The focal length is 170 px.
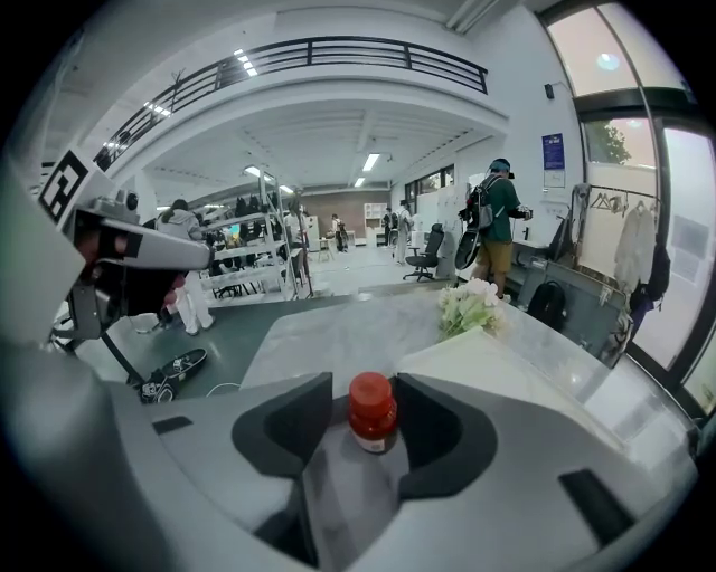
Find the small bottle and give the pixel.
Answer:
(370,411)

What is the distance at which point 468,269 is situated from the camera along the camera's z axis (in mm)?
2478

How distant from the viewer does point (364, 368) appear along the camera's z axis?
0.840 ft

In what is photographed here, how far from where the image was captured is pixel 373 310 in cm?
41.7

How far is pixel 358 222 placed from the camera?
5564 millimetres

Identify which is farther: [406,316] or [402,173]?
[402,173]

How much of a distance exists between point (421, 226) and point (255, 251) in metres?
4.325

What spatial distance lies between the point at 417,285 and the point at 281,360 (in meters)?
2.852

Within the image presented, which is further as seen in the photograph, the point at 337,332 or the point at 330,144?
the point at 330,144

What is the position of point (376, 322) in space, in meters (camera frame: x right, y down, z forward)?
(0.033, 0.072, 0.368)

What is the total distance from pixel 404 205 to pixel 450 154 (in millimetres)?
1725

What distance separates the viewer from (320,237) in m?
5.686

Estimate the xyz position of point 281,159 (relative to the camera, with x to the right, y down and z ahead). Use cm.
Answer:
(-180.6, -295.1, 304.5)

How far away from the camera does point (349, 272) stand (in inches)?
162.06

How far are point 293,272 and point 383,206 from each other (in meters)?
3.998

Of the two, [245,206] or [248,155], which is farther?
[248,155]

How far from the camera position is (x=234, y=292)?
292.7 centimetres

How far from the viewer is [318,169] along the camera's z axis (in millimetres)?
4052
